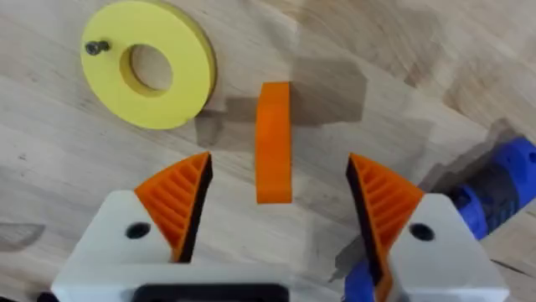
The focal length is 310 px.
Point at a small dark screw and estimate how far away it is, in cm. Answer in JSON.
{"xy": [97, 48], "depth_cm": 19.2}
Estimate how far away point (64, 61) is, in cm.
22.6
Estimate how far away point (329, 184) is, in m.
0.271
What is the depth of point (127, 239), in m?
0.145
